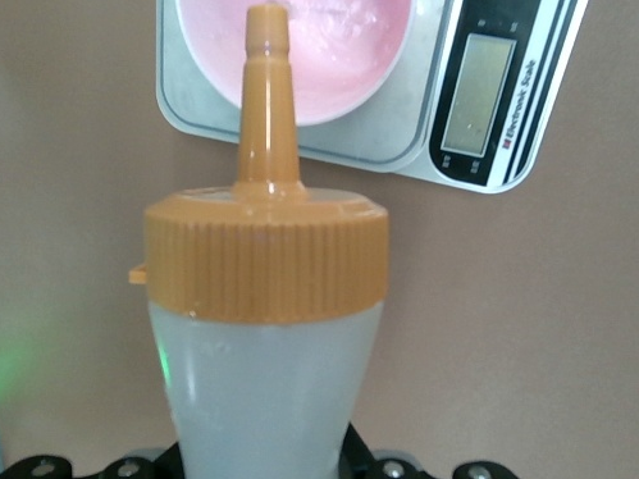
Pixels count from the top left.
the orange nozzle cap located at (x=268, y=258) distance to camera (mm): 86
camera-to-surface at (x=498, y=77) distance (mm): 231
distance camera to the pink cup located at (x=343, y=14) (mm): 228
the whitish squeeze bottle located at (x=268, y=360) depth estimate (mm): 92
